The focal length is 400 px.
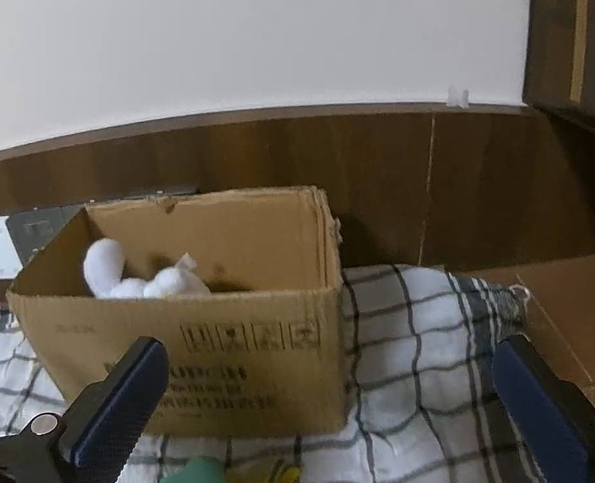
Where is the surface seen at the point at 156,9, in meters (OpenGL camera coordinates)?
(-0.148, 0.232, -0.337)

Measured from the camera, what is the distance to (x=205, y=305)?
0.215 meters

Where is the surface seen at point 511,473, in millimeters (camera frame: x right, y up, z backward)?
(158, -180, -233)

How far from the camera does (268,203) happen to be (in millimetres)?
342

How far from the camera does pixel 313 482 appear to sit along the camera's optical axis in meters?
0.254

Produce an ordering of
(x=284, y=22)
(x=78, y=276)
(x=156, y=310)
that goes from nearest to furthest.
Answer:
1. (x=156, y=310)
2. (x=78, y=276)
3. (x=284, y=22)

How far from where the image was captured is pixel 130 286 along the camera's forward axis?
299 mm

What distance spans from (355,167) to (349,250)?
99mm

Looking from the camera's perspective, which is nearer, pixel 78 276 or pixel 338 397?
pixel 338 397

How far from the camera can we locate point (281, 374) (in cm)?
24.4

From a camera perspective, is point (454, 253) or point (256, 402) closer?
point (256, 402)

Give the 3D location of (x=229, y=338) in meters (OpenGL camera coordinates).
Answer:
(-0.040, -0.057, -0.227)

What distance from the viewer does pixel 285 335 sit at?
22.6 cm

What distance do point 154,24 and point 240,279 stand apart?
0.903ft

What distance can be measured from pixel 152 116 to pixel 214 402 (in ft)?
0.974

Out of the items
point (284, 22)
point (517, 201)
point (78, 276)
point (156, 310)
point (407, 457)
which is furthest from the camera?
point (517, 201)

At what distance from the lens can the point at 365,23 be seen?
1.175ft

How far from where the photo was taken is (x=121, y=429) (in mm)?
79

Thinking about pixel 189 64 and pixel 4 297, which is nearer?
pixel 189 64

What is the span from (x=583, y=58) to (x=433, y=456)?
429mm

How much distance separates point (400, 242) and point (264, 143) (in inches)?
7.50

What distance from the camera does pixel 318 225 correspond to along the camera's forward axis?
33.9 cm

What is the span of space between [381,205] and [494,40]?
23.5 cm
